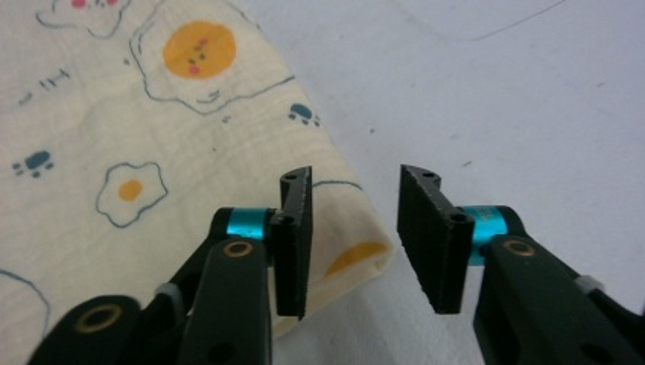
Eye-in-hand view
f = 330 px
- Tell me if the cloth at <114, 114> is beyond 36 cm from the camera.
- No.
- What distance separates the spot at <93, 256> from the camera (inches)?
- 5.0 in.
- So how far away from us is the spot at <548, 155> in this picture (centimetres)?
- 14.6 cm.
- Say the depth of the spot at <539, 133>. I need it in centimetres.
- 15.2 cm.
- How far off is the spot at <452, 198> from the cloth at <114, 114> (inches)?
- 6.2 in.
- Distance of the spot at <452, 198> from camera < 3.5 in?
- No.
